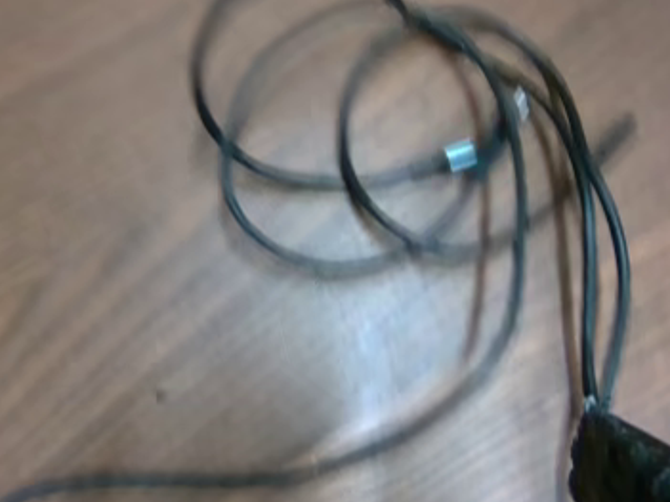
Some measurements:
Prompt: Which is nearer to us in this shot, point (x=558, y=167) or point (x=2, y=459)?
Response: point (x=2, y=459)

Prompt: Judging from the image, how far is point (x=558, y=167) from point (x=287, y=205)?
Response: approximately 12.2 centimeters

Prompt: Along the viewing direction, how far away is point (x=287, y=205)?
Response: approximately 27.5 centimeters

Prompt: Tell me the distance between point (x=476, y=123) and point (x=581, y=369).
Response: approximately 11.5 centimeters

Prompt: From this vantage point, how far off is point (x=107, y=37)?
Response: approximately 29.3 centimeters

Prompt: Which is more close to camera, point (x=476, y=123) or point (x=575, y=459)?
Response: point (x=575, y=459)

